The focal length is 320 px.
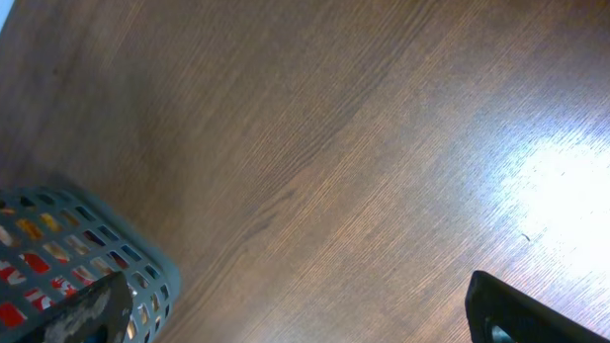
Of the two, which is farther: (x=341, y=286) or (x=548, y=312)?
(x=341, y=286)

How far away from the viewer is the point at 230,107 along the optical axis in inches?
14.77

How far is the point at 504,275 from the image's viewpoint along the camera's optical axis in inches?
14.11

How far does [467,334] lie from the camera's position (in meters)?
0.375

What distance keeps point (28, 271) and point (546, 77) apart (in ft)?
1.722

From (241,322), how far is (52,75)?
1.313ft

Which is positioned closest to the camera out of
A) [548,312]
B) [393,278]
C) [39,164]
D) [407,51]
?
[548,312]

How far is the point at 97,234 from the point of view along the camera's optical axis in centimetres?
37.2

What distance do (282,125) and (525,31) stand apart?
0.873 feet

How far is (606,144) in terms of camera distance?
324mm

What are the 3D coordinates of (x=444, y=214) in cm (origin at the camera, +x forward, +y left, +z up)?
(35.8, -15.5, -4.9)

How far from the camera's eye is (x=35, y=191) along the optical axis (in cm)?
36.6

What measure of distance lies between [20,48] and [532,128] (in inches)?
24.25

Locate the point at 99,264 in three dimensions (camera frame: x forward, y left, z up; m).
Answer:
(0.339, 0.220, -0.099)

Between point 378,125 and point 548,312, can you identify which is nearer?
point 548,312

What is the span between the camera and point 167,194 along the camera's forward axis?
404mm

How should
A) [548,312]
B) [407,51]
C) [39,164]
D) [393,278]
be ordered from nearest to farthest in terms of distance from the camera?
[548,312] < [407,51] < [393,278] < [39,164]

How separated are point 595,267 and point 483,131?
0.621 feet

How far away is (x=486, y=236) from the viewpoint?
35.5cm

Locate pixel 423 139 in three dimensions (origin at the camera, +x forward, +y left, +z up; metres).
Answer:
(0.349, -0.129, 0.034)

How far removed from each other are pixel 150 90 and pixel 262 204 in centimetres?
19.4

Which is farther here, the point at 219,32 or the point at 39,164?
the point at 39,164

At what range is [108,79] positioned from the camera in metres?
0.393
